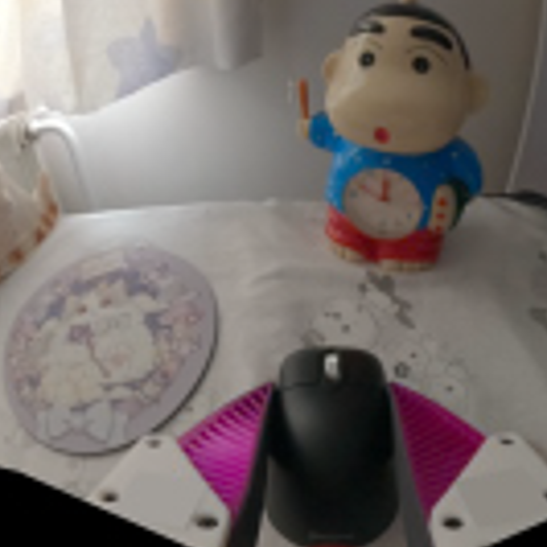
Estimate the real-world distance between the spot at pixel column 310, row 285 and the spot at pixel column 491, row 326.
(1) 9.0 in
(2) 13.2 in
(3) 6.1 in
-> 3
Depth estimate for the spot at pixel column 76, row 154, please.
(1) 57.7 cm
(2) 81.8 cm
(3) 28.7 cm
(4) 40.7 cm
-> 1
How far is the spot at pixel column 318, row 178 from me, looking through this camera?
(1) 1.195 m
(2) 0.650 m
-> 2
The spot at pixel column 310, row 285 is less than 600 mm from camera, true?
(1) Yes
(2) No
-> 1
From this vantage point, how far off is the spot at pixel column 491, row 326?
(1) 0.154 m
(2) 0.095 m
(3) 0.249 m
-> 3
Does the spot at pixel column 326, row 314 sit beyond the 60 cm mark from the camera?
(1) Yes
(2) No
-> 2
